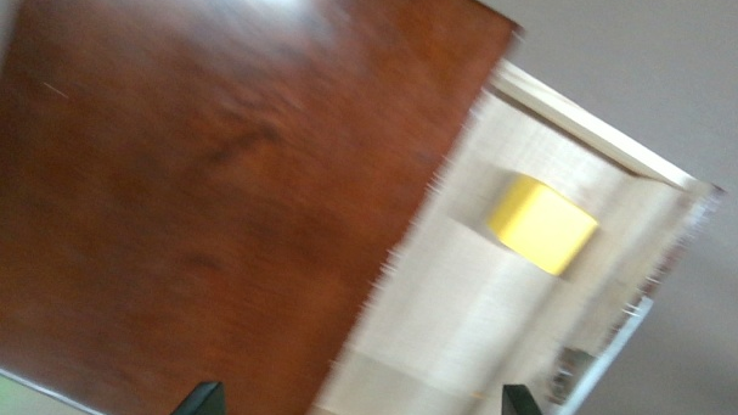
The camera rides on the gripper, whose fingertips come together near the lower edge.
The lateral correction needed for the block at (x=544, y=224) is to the right.
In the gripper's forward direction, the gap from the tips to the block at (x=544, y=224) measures 162 millimeters.
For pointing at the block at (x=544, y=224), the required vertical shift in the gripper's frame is up.
